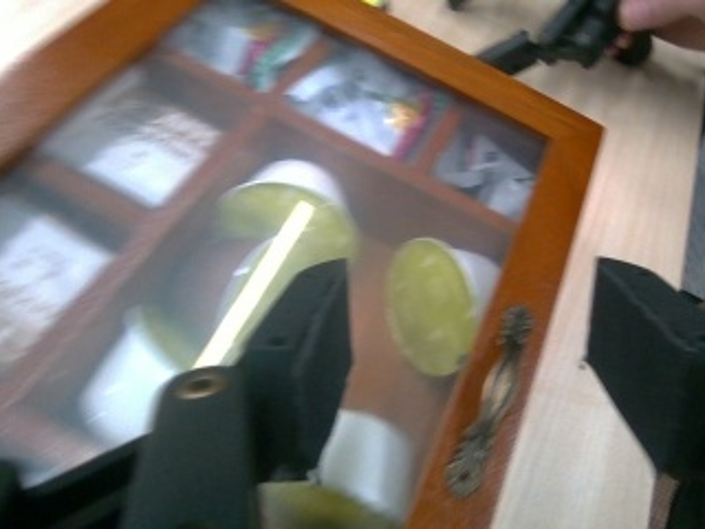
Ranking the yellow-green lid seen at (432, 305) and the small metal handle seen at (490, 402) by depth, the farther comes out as the yellow-green lid.
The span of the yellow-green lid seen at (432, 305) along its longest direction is 5.2 centimeters.
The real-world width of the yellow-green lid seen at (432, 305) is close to 3.0 centimeters.
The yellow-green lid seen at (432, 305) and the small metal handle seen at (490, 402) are 4.1 centimeters apart.
